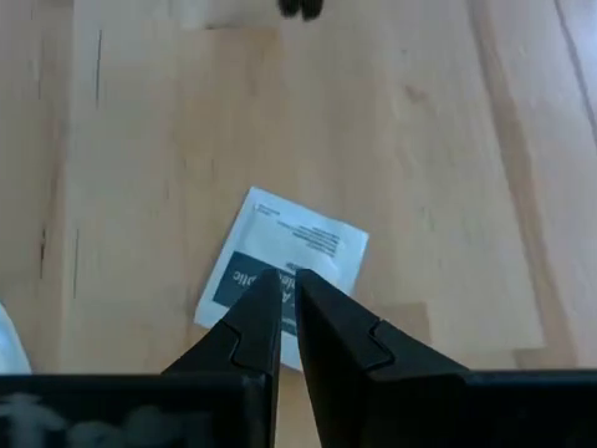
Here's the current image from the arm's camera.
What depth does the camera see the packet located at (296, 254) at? It's 15.3 cm away.
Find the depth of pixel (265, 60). Pixel (265, 60) sits about 17.2 cm away.
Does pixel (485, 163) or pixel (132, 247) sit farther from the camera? Pixel (485, 163) is farther.
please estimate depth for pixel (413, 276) 15.8 cm.
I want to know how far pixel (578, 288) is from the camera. It's roughly 16.7 cm from the lens.
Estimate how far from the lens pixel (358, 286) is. Looks like 15.4 cm.
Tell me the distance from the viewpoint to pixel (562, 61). That's 19.3 cm.
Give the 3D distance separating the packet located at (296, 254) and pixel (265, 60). Just about 8.4 cm.
